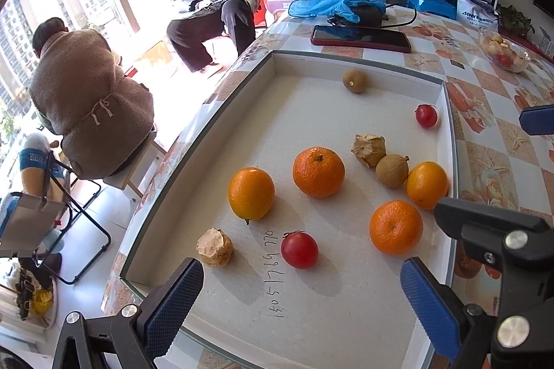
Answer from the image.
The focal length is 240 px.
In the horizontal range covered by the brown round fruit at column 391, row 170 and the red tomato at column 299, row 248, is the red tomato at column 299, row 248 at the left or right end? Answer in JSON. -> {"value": "left"}
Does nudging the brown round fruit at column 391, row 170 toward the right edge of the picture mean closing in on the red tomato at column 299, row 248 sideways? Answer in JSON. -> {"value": "no"}
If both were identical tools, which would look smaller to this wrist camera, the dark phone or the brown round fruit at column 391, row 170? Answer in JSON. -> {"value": "the dark phone"}
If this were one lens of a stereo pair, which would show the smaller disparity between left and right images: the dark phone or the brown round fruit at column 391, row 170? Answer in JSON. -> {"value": "the dark phone"}
